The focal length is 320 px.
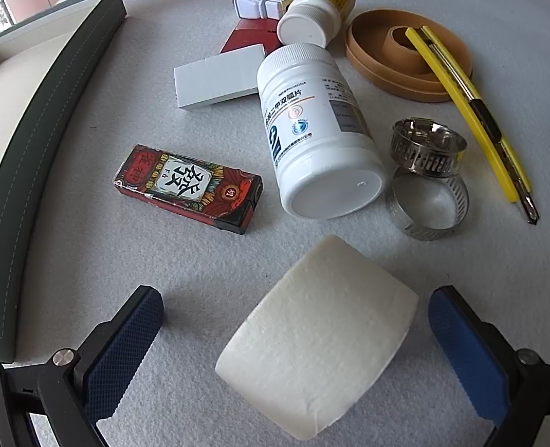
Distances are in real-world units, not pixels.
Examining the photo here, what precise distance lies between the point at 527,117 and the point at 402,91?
95 millimetres

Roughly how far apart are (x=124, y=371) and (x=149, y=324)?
22mm

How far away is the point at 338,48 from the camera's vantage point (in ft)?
0.572

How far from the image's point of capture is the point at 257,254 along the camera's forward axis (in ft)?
0.400

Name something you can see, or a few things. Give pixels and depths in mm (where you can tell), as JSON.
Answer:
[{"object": "dark green tray", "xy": [41, 157], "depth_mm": 136}, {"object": "brown ring", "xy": [385, 65]}, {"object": "yellow utility knife", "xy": [473, 111], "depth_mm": 128}, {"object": "yellow-labelled bottle", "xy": [318, 8], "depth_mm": 147}, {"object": "white pill bottle", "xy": [318, 137], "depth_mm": 97}, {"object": "red lighter-like box", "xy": [187, 186], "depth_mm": 125}]

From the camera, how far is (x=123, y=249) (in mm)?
125

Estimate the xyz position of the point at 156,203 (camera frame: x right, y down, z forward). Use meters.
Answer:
(-0.051, -0.008, 0.128)

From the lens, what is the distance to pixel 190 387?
0.101 metres

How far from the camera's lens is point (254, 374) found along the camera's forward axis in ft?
0.232

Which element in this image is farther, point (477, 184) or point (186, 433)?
point (477, 184)

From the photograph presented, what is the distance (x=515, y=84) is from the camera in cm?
16.1

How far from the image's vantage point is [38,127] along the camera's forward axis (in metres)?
0.131

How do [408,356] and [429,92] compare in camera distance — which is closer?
[408,356]

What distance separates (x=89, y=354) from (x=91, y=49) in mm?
206

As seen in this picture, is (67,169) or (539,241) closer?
(539,241)

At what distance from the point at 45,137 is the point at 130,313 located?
0.398 feet

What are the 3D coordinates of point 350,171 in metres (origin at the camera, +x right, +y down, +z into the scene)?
(0.024, -0.016, 0.097)

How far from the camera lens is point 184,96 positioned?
14.7 centimetres
